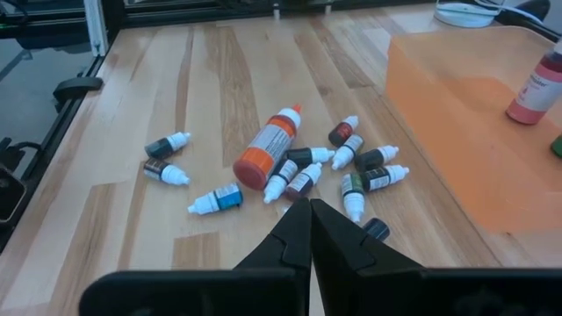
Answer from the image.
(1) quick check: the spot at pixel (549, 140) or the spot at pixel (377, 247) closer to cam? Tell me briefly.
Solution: I'd say the spot at pixel (377, 247).
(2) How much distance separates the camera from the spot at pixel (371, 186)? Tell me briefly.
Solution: The spot at pixel (371, 186) sits about 10.3 inches away.
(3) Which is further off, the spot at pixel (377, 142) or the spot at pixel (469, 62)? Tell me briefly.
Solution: I think the spot at pixel (469, 62).
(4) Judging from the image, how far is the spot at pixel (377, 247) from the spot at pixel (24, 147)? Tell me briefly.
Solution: It comes to 14.8 inches.
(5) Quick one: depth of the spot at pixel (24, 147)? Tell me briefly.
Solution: Close to 11.7 inches.
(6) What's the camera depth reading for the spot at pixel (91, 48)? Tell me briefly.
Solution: Its depth is about 19.7 inches.
